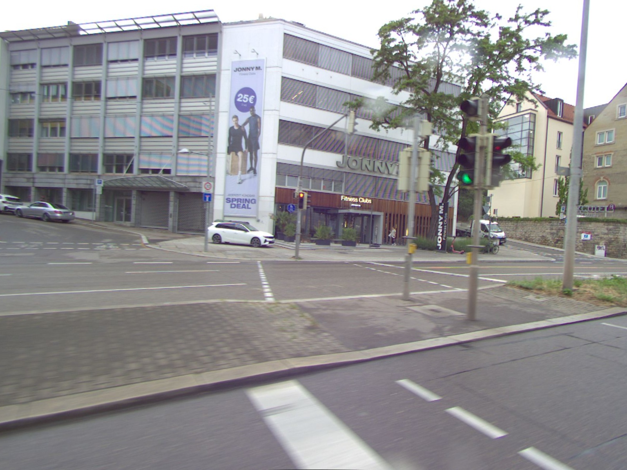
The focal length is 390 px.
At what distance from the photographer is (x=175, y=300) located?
642cm

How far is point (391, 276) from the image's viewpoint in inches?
494

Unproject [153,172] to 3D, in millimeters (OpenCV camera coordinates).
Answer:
(-12832, -4816, 31291)

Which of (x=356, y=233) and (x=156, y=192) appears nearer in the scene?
(x=356, y=233)

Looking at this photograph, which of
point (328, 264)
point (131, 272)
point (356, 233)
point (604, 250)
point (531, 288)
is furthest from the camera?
point (604, 250)

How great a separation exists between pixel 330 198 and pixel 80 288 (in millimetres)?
25950

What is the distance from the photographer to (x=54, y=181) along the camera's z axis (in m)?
36.8

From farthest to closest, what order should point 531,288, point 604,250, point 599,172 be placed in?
1. point 599,172
2. point 604,250
3. point 531,288

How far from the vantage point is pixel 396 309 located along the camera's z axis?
698cm

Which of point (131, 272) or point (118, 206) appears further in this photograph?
point (118, 206)

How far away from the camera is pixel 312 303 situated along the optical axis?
23.6 ft

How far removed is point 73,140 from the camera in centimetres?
3657

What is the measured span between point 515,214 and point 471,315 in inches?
1763

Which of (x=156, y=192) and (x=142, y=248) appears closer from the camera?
(x=142, y=248)

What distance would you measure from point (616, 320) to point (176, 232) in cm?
2836

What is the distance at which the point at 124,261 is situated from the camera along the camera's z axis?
1465 centimetres

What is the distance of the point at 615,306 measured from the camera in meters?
7.96

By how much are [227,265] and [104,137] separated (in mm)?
27653

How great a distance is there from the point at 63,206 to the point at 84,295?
28642 millimetres

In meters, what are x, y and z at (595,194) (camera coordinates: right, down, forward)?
(36.97, -5.04, 50.13)

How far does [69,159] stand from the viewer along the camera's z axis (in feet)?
120

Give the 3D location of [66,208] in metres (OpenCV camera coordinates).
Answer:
(-19.98, -2.05, 31.50)

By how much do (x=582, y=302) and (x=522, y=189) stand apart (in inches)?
1855
